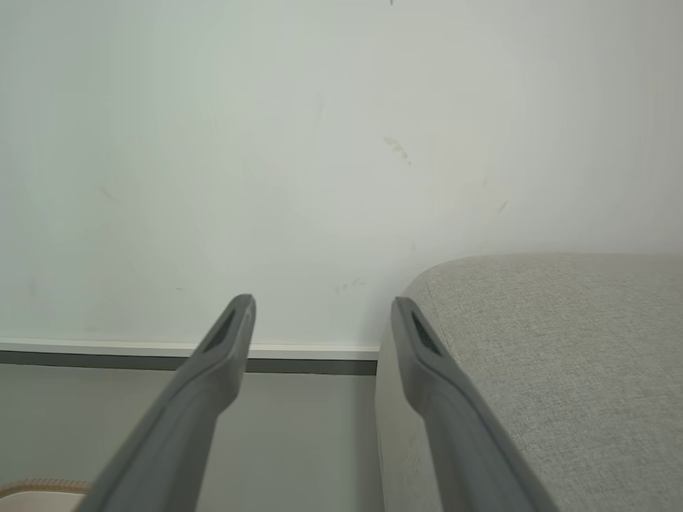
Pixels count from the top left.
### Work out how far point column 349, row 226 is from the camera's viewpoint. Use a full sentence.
In camera coordinates, point column 349, row 226 has a depth of 54.0 cm.

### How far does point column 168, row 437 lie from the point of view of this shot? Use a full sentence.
Relative to the camera, point column 168, row 437 sits at a depth of 6.1 cm.

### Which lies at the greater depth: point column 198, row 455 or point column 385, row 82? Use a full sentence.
As for point column 198, row 455 and point column 385, row 82, the farther away is point column 385, row 82.

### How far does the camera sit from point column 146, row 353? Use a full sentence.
The camera sees point column 146, row 353 at a depth of 65.3 cm.

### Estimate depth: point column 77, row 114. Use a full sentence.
The depth of point column 77, row 114 is 45.9 cm.

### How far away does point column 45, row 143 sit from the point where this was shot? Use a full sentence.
Seen from the camera, point column 45, row 143 lies at a depth of 47.6 cm.

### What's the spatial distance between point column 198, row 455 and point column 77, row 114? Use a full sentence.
The 3D distance between point column 198, row 455 and point column 77, row 114 comes to 56.2 cm.

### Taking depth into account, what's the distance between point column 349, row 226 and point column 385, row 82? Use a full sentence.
The actual distance between point column 349, row 226 and point column 385, row 82 is close to 19.8 cm.

